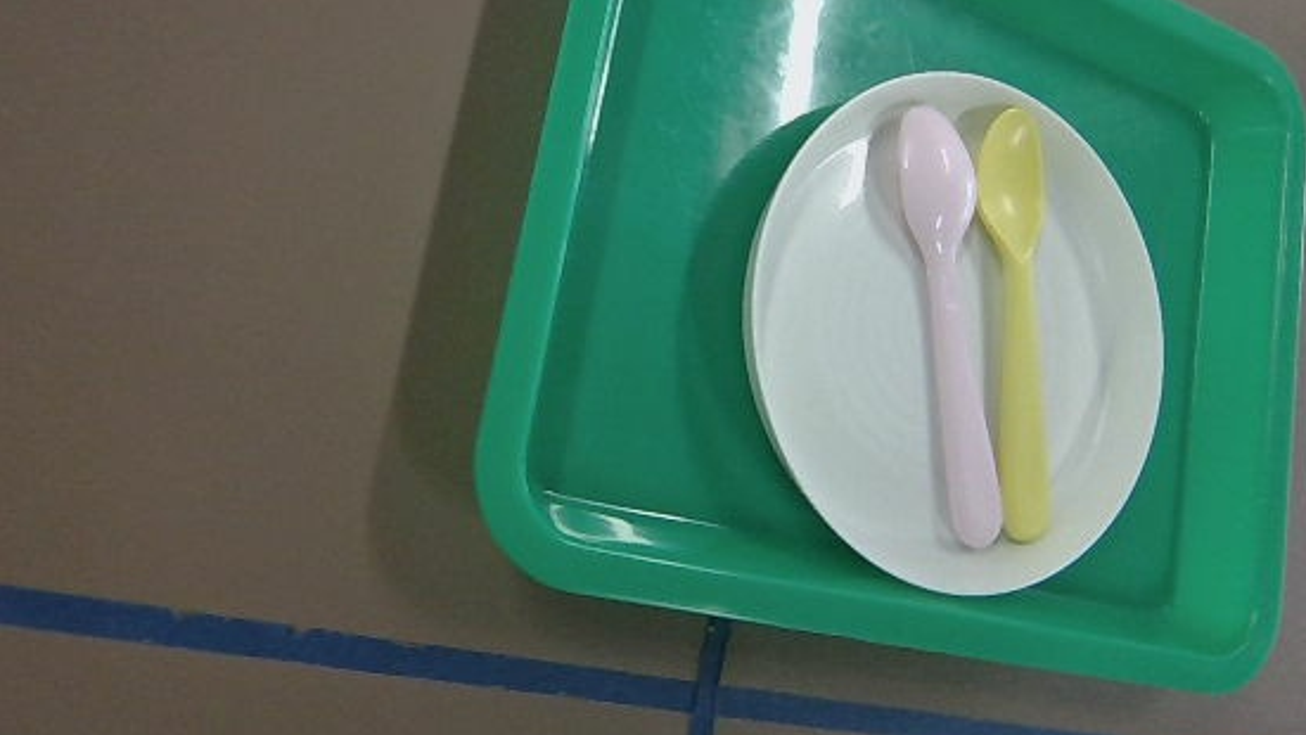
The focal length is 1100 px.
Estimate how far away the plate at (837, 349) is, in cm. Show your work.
Actual size ~ 18.4 cm
Edge pixels: (952, 74), (952, 591)
Apparent size = 591 - 74 = 517 px
Distance from the camera = focal length * actual size / apparent size = 1100 * 18.4 / 517 = 39.1 cm
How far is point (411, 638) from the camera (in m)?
0.32
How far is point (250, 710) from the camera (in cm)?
30.4
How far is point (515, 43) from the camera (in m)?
0.36
